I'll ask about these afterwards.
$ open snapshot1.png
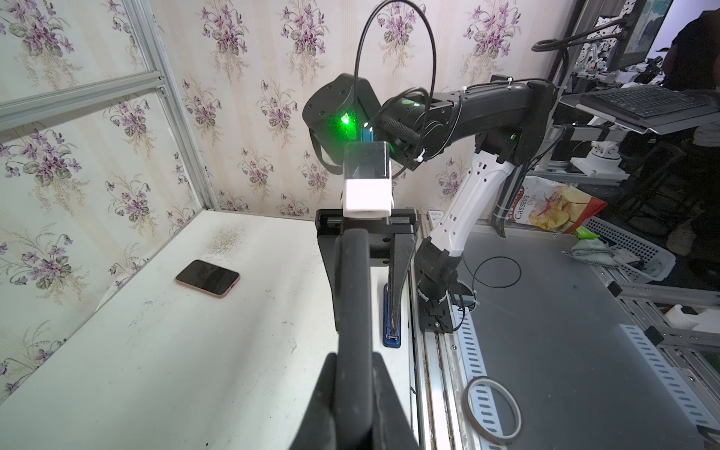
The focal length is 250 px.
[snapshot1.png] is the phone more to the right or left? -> left
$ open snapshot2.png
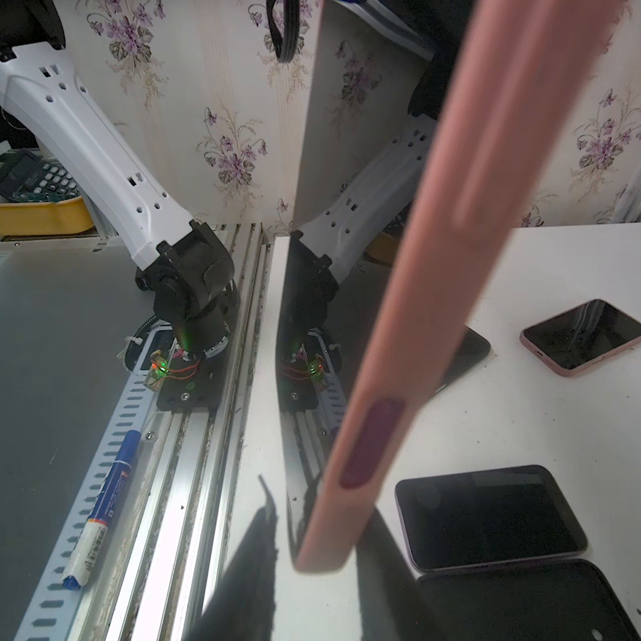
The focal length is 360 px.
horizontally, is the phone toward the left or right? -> right
